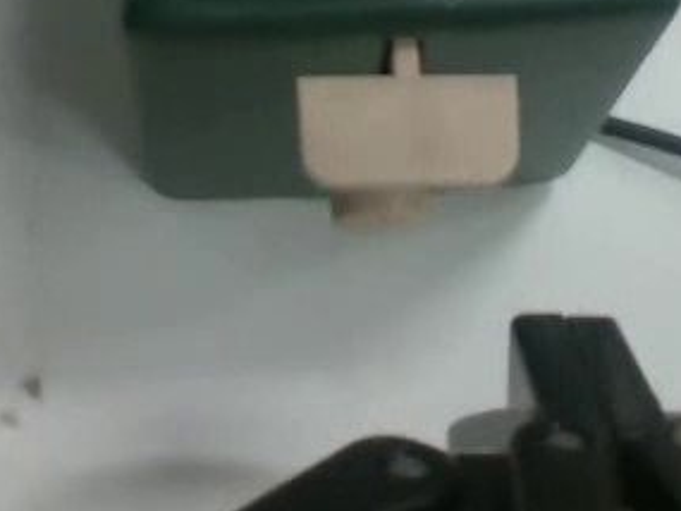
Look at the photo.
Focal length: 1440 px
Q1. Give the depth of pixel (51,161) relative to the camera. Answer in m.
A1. ~0.458 m

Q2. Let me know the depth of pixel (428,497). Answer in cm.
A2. ~13.3 cm

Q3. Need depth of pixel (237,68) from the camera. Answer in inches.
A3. ~13.1 in

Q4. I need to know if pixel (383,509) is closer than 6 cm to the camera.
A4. No

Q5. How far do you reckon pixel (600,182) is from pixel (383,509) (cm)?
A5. ~34.7 cm

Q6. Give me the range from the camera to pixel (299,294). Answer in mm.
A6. ~452 mm

